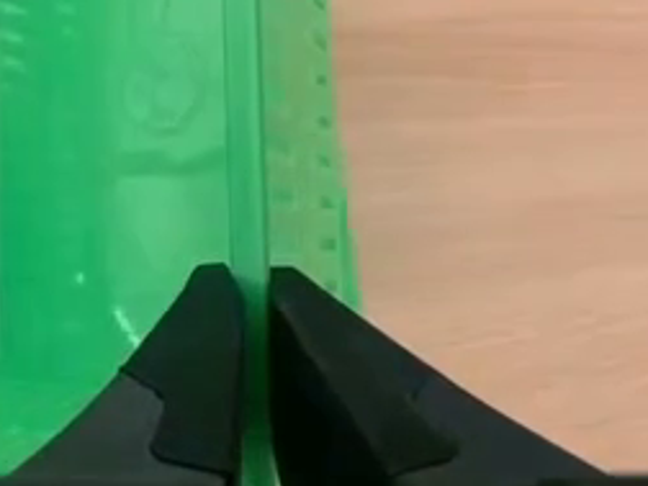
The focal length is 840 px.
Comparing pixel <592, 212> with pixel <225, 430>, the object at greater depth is pixel <592, 212>.
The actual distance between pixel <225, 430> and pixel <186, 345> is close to 16 mm.
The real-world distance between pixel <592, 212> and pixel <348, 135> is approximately 77 mm.
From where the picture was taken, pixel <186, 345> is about 80 mm away.
